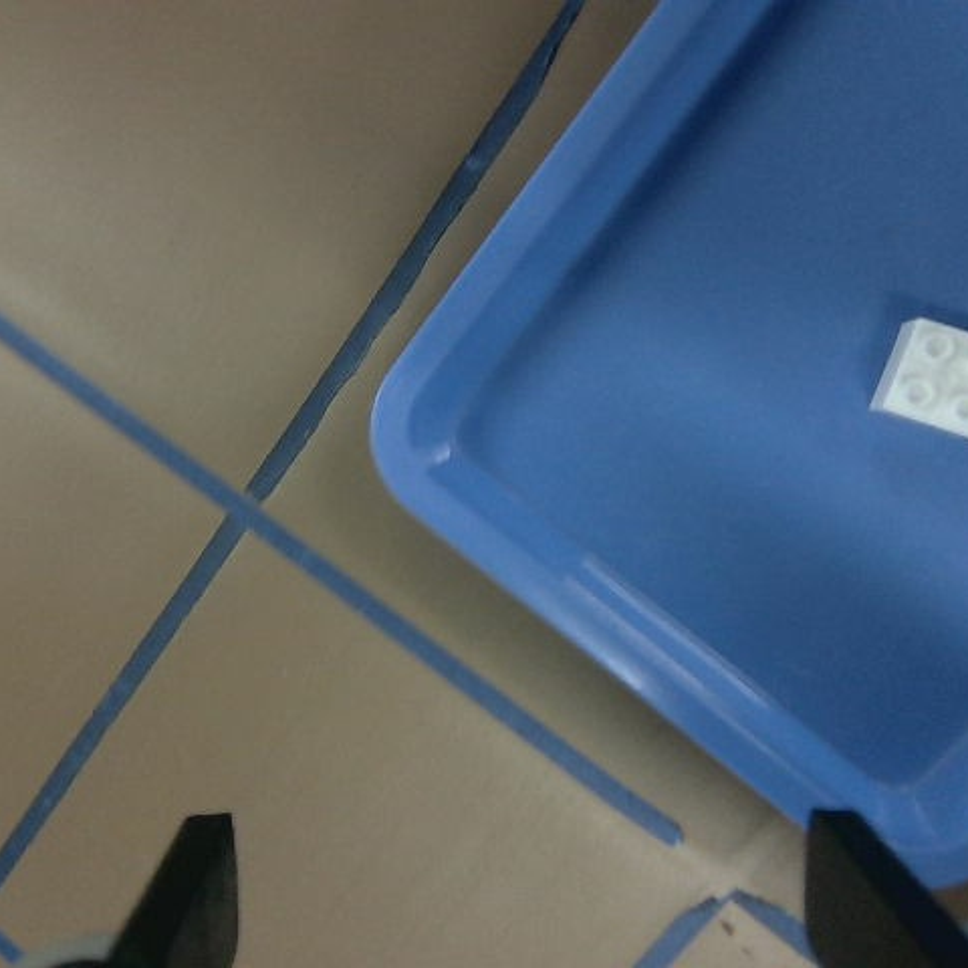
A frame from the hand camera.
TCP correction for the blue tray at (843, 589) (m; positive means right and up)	0.128, 0.000
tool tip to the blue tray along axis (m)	0.181
